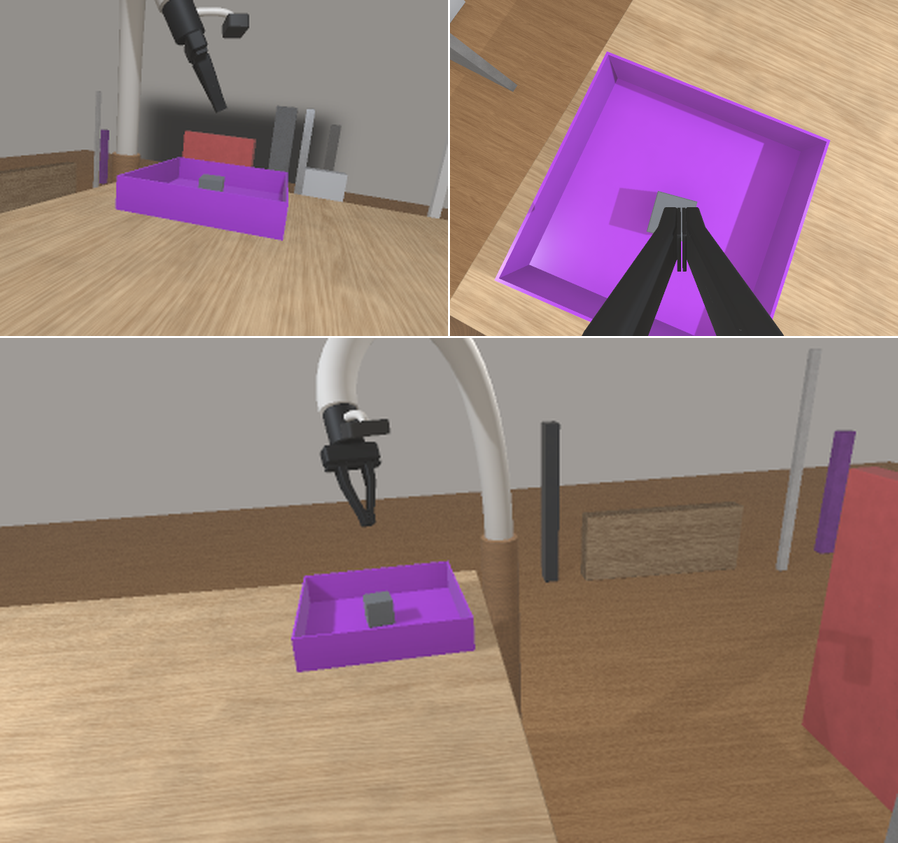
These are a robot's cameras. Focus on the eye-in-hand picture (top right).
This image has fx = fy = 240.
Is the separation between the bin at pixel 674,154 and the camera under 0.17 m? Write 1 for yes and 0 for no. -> 0
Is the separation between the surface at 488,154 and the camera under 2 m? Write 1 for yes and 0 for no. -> 1
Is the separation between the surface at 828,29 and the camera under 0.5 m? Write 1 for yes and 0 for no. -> 1
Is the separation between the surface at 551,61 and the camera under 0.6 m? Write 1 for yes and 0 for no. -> 0
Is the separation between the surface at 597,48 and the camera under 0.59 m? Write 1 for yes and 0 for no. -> 0
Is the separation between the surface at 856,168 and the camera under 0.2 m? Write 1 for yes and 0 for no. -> 0
